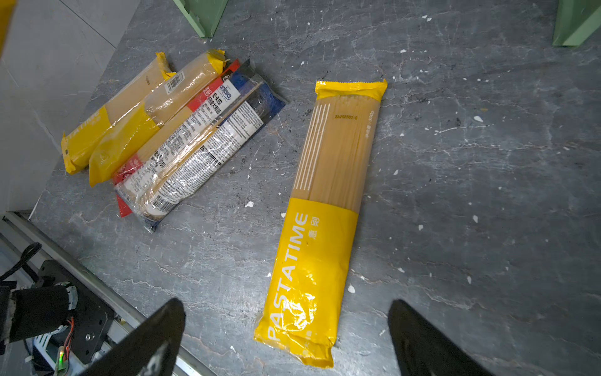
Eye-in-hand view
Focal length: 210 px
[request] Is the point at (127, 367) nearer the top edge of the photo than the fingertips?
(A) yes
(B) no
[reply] B
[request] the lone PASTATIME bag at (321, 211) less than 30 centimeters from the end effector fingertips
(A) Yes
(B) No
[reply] A
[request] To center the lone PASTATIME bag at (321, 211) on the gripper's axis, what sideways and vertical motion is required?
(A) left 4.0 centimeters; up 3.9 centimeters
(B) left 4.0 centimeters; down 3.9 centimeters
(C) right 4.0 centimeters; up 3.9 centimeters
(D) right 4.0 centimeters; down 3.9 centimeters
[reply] D
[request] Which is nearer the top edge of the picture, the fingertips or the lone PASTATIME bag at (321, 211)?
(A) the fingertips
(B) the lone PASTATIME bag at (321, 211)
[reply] B
